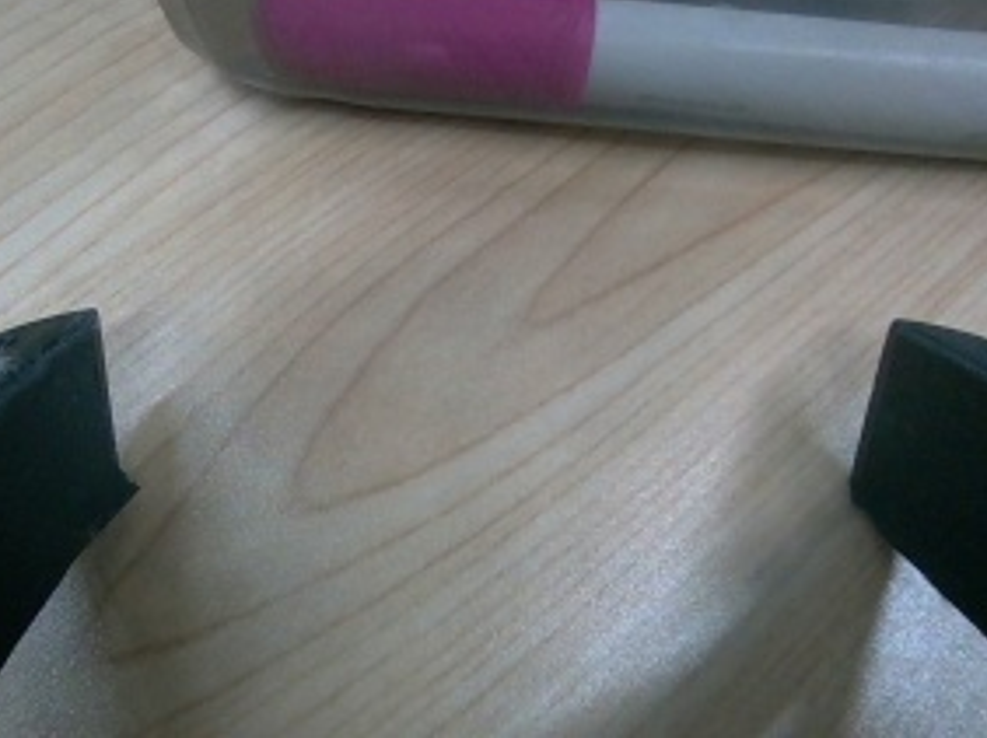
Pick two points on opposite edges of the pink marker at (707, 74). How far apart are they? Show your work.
Physical size ≈ 1.5 cm
Endpoints: (703, 121), (713, 9)
Size in the image = √((713 - 703)² + (121 - 9)²) = 112 px
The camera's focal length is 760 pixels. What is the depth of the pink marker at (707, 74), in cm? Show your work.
Distance = focal length × physical size / size in the image = 760 × 1.5 / 112 = 10.2 cm
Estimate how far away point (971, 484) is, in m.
0.073
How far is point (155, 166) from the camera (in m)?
0.118
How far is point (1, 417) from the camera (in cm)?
6.6
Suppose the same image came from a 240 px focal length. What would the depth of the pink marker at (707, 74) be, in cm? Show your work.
Distance = focal length × physical size / size in the image = 240 × 1.5 / 112 = 3.2 cm
